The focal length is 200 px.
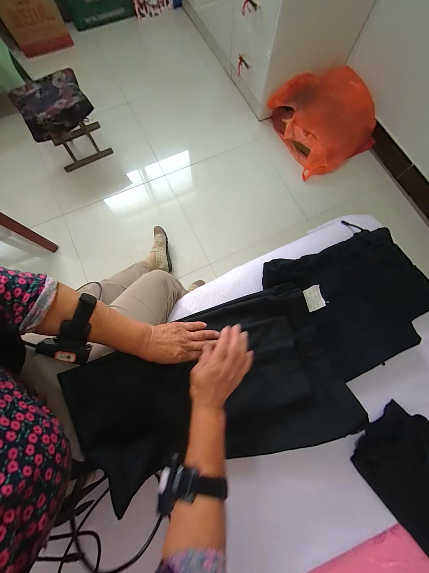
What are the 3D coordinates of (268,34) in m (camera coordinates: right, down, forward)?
(0.279, -1.263, 1.055)

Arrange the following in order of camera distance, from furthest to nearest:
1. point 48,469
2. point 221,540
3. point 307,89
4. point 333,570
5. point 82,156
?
point 82,156
point 307,89
point 333,570
point 221,540
point 48,469

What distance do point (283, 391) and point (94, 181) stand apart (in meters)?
1.527

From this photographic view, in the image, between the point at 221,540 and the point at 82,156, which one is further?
the point at 82,156

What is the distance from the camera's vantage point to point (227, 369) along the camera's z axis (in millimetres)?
333

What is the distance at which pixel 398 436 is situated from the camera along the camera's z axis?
377mm

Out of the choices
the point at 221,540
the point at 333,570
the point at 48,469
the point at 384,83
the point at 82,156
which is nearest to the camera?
the point at 48,469

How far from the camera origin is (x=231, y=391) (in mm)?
347

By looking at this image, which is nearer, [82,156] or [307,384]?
[307,384]

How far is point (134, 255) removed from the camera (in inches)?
44.27

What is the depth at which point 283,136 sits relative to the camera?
1.246 metres

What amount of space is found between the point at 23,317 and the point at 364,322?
620 mm

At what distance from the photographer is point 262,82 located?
1.254 m

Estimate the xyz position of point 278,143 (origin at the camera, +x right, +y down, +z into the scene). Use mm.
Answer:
(397, -863, 1248)

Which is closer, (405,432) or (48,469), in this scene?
(48,469)

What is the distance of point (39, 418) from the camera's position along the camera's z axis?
0.215m

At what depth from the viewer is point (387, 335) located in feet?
1.423

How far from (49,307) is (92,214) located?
108.5 centimetres

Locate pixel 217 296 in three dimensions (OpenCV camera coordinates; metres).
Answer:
(0.010, 0.030, 0.490)

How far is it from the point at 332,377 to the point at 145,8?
253.7cm

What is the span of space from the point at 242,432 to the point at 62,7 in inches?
99.22

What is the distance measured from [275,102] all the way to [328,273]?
52.89 inches

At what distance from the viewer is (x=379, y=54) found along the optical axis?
4.320ft
